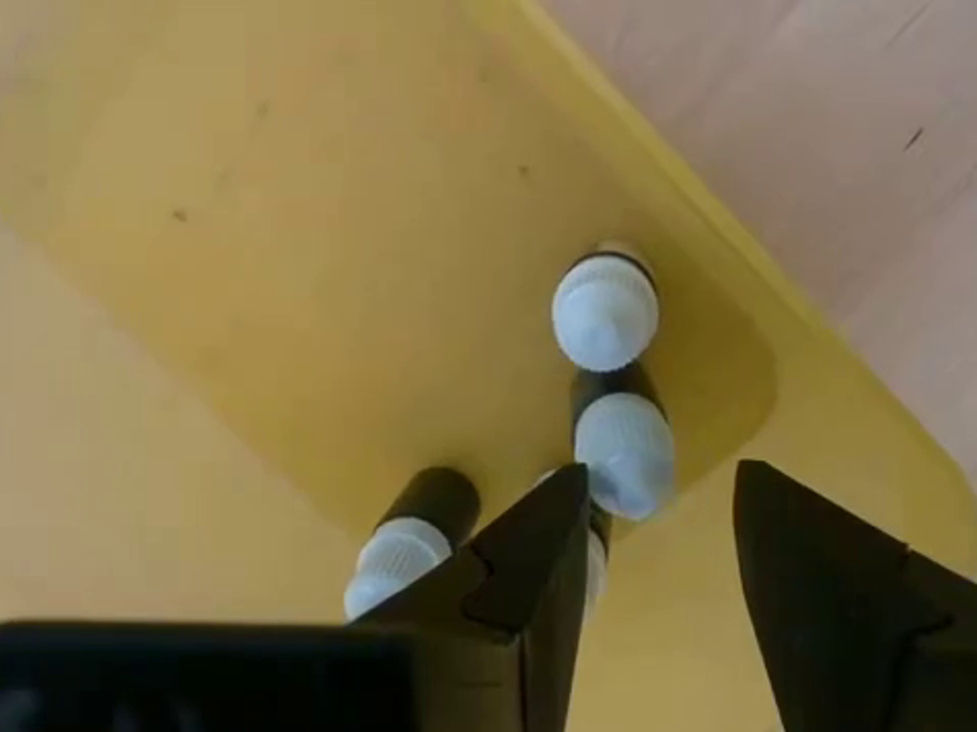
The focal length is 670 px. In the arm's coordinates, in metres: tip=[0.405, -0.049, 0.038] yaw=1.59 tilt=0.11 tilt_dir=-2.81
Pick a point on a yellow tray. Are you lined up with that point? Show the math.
Yellow tray: at (328, 227)
Where the gripper would land: (640, 484)
Gap right in the image ≈ -0.064 m
Gap up in the image ≈ 0.042 m
Image right, in the arm's axes = (cos(yaw), sin(yaw)) = (cos(1.59), sin(1.59)) = (-0.019, 1.000)
Image up, in the arm's axes = (-sin(yaw), cos(yaw)) = (-1.000, -0.019)
Move = gap right * image right + gap up * image up = -0.064 * (-0.019, 1.000) + 0.042 * (-1.000, -0.019) = (-0.041, -0.065) m
New position = tip + move = (0.405, -0.049) + (-0.041, -0.065) = (0.364, -0.114) m
Distance to move = sqrt((-0.041)^2 + (-0.065)^2) = 0.077 m
Lined up (within 0.02 m)? 0.077 >= 0.02, so no
